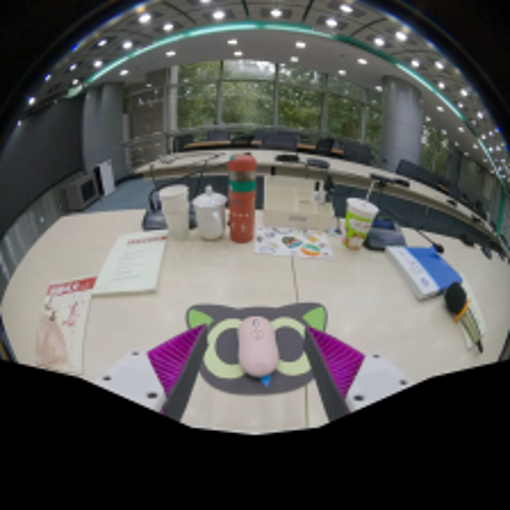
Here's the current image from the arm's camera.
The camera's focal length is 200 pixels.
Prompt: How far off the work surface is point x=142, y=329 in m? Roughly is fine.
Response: approx. 0.00 m

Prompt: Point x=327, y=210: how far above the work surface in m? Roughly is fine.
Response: approx. 0.06 m

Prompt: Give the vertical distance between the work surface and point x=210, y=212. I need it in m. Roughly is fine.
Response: approx. 0.09 m

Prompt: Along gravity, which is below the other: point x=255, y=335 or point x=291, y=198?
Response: point x=255, y=335

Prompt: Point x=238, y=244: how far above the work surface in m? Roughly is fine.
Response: approx. 0.00 m

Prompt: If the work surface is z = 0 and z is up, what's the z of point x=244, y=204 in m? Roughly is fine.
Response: approx. 0.11 m

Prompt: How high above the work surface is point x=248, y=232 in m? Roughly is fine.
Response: approx. 0.03 m

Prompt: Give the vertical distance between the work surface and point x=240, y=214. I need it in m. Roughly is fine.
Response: approx. 0.08 m

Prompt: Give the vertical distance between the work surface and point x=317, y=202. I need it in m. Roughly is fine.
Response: approx. 0.07 m

